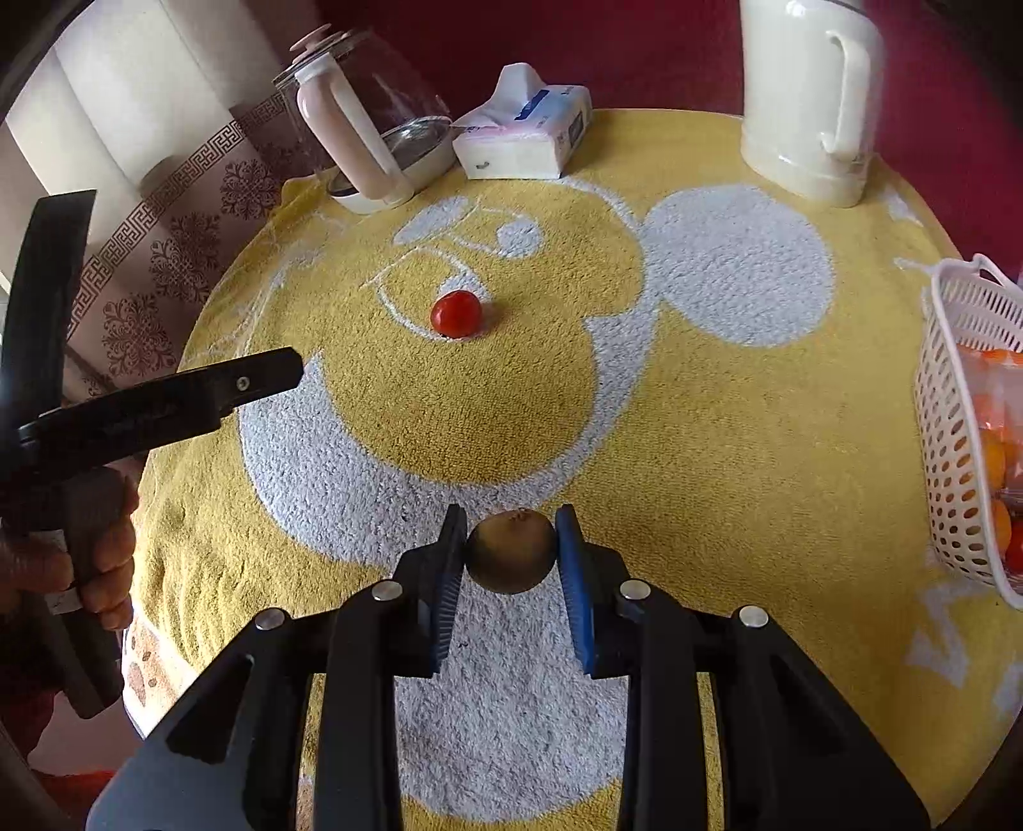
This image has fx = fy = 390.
Determine the physical width of the small red tomato near (456, 316). I need it in inches. Answer in a sentence.
=> For the small red tomato near (456, 316), the width is 1.2 inches.
Which is farther out, the brownish-green fruit or the small red tomato near (456, 316)? Answer in a sentence.
=> In this photo, of the brownish-green fruit and the small red tomato near (456, 316), the more distant one is the small red tomato.
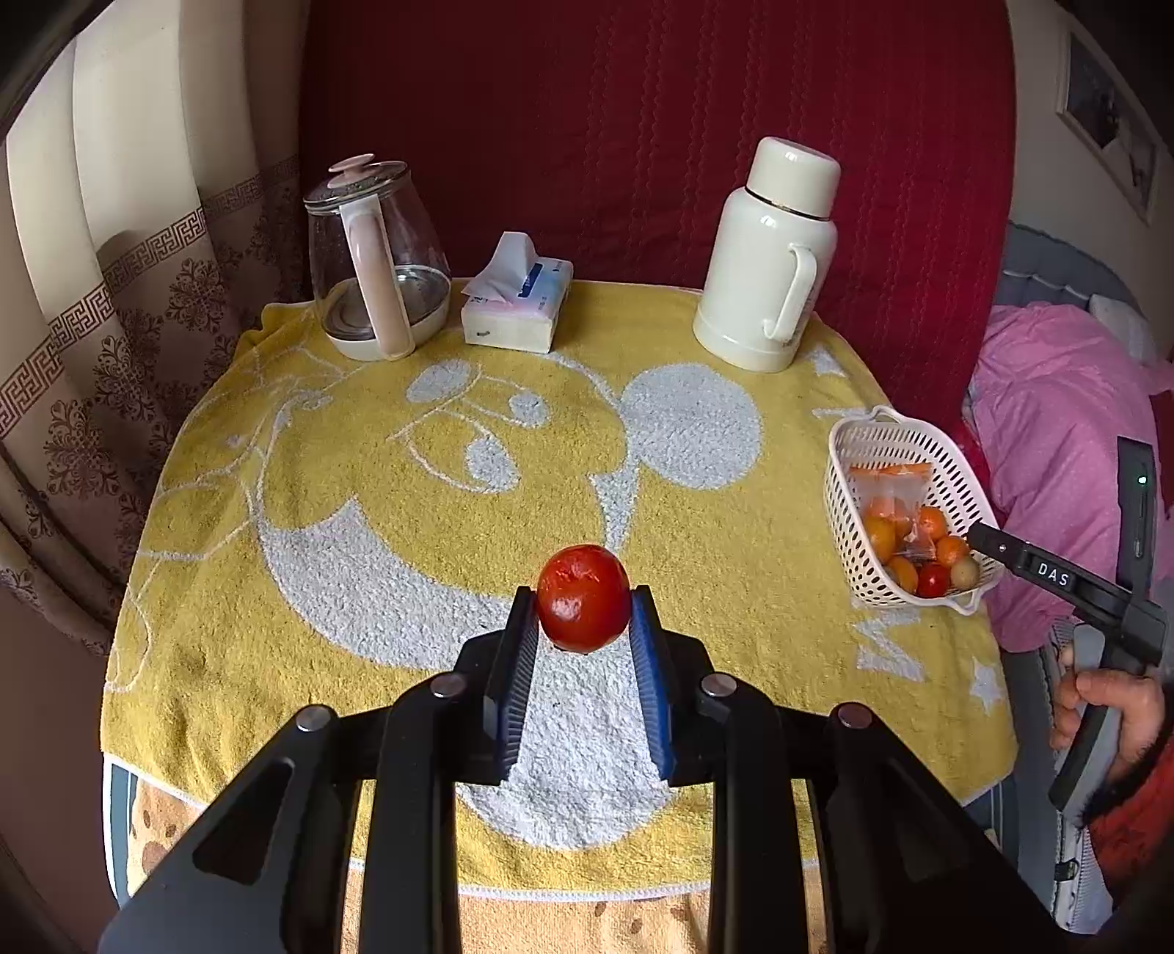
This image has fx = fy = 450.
Determine the physical width of the red fruit near (585, 594). I need it in inches. Tell me briefly.
=> For the red fruit near (585, 594), the width is 1.0 inches.
Which is farther out, the white basket or the red fruit near (585, 594)? Answer in a sentence.
=> In this photo, of the white basket and the red fruit near (585, 594), the more distant one is the white basket.
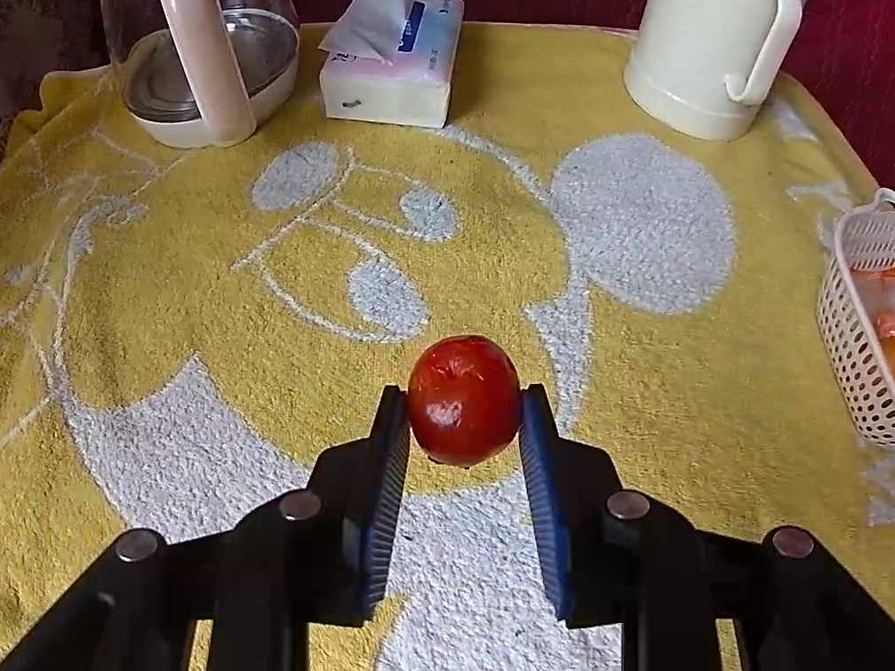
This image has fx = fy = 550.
Determine the physical width of the small red fruit near (466, 403). I need it in inches. Answer in a sentence.
=> For the small red fruit near (466, 403), the width is 1.0 inches.
Which is farther out, the white basket or the small red fruit near (466, 403)? Answer in a sentence.
=> In this photo, of the white basket and the small red fruit near (466, 403), the more distant one is the white basket.
